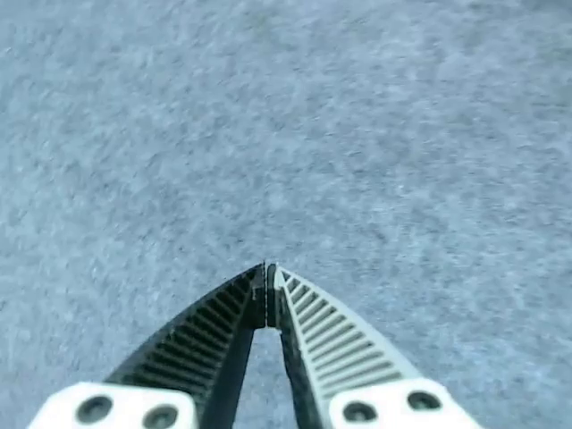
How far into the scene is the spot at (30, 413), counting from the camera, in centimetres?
23.4 centimetres.
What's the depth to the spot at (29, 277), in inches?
9.7 inches.
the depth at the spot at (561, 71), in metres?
0.160 metres.
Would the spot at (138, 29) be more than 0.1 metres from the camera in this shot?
Yes.
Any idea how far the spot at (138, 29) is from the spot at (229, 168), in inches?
4.2 inches.
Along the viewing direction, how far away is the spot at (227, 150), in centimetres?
20.9 centimetres.
